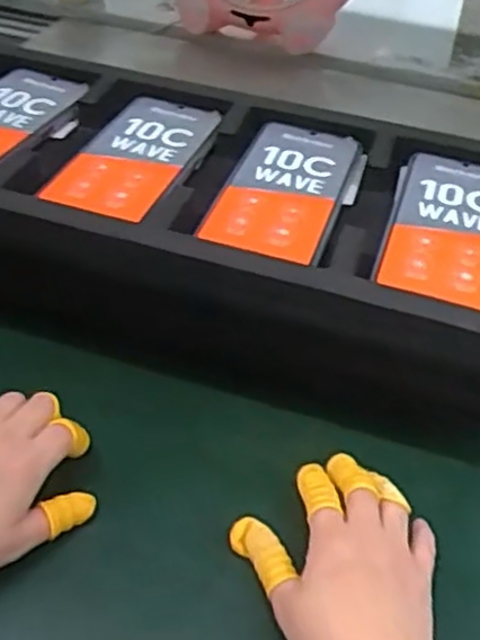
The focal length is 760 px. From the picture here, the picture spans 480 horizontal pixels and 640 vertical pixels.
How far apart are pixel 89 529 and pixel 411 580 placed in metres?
0.179

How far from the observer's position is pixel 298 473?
46.9 cm

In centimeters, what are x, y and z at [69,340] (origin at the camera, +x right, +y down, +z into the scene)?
(-12.3, 1.4, 54.7)

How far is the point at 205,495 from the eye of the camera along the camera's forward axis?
0.463m

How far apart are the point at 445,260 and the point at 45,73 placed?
359mm

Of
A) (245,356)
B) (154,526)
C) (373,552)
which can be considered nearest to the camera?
(373,552)

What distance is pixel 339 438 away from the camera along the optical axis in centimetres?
49.2

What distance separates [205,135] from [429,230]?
18.3 cm

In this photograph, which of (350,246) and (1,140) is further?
(1,140)

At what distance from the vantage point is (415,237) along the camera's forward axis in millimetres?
497

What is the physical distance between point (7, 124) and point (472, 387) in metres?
0.378

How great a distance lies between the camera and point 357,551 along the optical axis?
40.5cm

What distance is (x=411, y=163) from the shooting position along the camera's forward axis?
1.861ft

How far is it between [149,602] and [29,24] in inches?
31.03

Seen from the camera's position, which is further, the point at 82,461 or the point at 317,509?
the point at 82,461

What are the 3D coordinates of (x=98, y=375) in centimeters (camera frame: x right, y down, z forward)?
(-9.8, 3.8, 52.9)

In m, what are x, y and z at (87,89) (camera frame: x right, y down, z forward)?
(-0.125, -0.188, 0.601)

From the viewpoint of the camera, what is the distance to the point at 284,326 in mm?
462

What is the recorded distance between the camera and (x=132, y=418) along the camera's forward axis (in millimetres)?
502

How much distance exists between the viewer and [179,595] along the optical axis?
0.429 metres

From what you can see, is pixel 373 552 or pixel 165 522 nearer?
pixel 373 552

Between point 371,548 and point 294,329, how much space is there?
127 mm

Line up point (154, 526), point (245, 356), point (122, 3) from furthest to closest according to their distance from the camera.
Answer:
point (122, 3)
point (245, 356)
point (154, 526)
